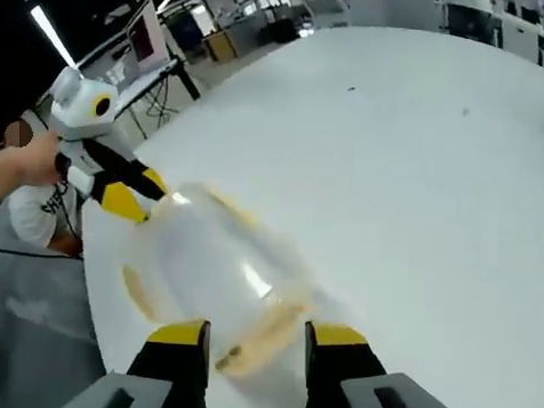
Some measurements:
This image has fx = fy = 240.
Seen from the camera, the surface at (274, 358) lies at a depth of 17 cm.
The distance between the camera and the surface at (120, 295) comes out to 27 cm.
In this image, the depth of the surface at (240, 33) is roughly 400 cm.
From the lens, the surface at (285, 10) is about 370 cm away.
From the lens, the surface at (141, 63) is about 74 cm away.
